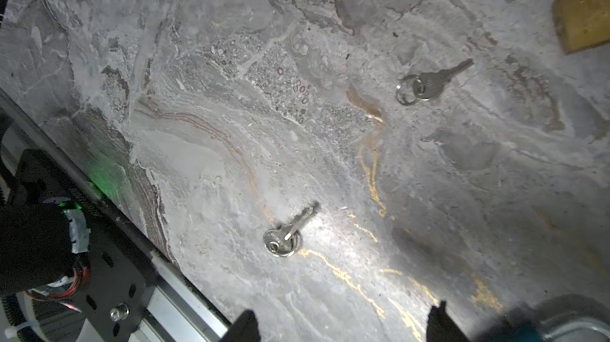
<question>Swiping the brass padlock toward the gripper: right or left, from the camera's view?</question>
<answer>left</answer>
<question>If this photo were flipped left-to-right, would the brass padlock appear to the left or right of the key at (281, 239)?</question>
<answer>left</answer>
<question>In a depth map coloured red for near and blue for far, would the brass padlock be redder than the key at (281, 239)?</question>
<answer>yes</answer>
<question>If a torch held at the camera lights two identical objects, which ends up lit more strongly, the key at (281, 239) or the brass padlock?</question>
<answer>the brass padlock</answer>
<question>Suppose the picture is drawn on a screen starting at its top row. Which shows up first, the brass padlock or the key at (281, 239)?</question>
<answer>the brass padlock</answer>
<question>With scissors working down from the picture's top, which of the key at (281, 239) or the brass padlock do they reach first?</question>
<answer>the brass padlock</answer>
